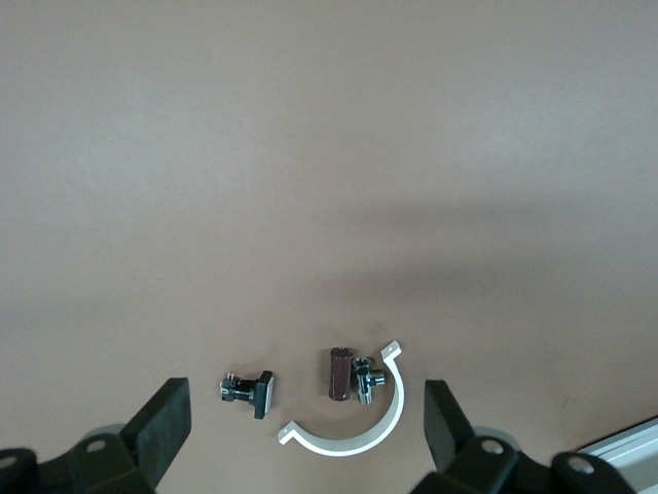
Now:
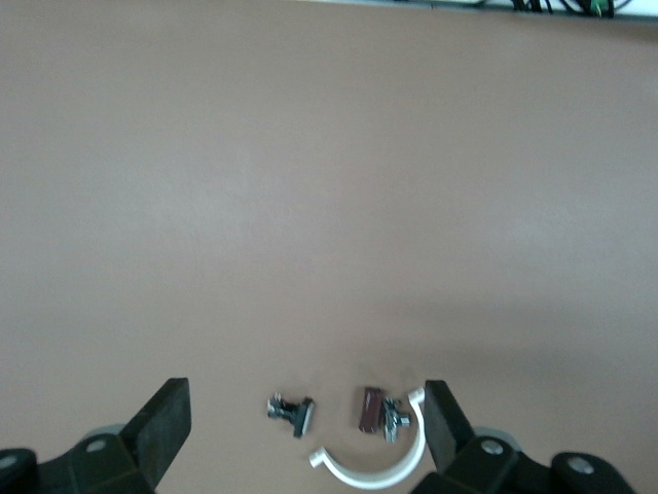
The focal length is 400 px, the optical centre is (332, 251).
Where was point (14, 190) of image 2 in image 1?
out of view
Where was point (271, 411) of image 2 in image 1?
[225, 393]
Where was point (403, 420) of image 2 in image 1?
[378, 379]
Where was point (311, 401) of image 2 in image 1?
[270, 375]
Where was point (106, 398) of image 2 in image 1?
[18, 411]
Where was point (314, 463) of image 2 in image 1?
[283, 441]
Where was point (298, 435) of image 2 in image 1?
[260, 416]
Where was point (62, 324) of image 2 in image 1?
out of view
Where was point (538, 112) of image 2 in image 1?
out of view
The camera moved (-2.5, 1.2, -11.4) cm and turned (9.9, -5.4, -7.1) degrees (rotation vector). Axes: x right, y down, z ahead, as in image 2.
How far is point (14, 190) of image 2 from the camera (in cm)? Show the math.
In image 1: out of view, so can't triangulate
Estimated depth ≈ 60.6 cm
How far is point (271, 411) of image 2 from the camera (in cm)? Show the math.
In image 1: (225, 393)
Lens distortion: small
Without the rotation = (225, 393) rotated by (-9.9, 5.4, 7.1) degrees = (236, 459)
Disparity in y = 459 − 411 = 48 px
Pixels from centre = 459 − 251 = 208 px
Depth = (focal length × move down − pixels from centre × move ahead) ÷ disparity = (400 × 1.2 − 208 × (-11.4)) ÷ 48 = (480 − (-2371.2)) ÷ 48 = 2851.2 ÷ 48 = 59.4 cm
